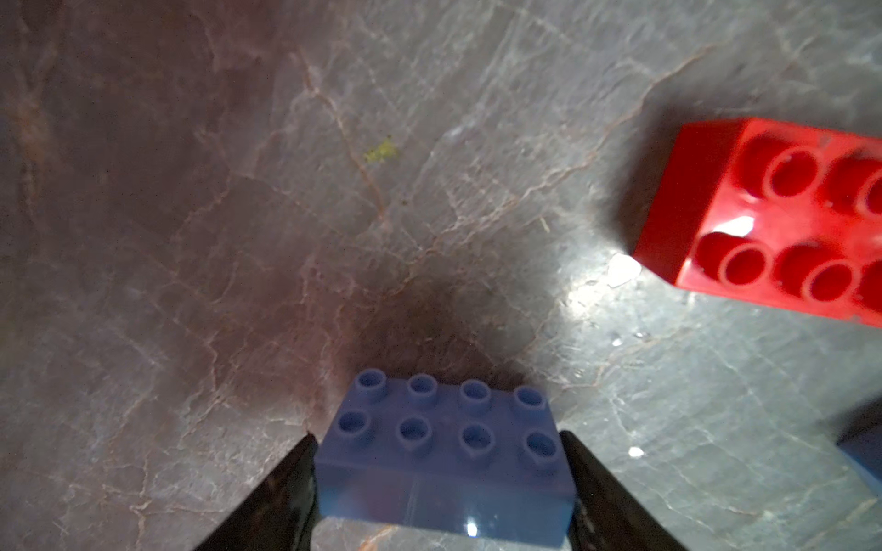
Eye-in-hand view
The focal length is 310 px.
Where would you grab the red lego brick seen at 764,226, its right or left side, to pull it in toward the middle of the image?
Left
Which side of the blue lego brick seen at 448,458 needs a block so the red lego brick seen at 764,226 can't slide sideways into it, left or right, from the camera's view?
Right
